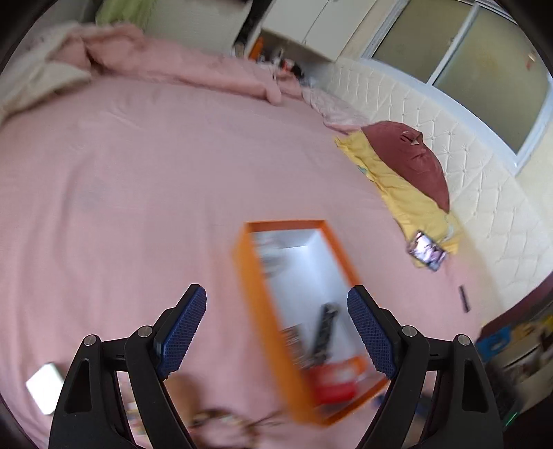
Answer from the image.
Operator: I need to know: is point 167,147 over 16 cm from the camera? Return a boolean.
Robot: True
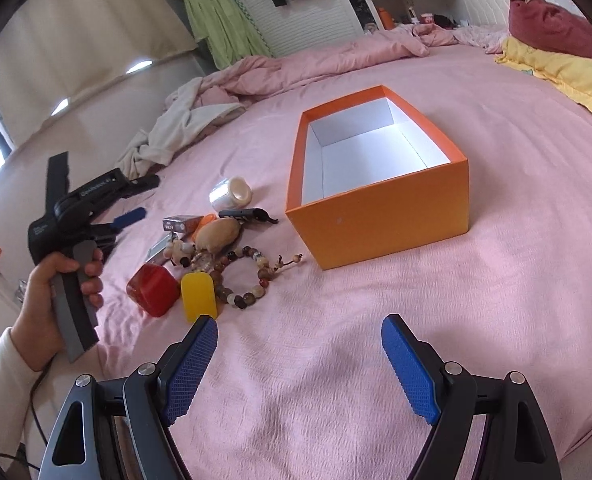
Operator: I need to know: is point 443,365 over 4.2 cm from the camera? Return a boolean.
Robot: True
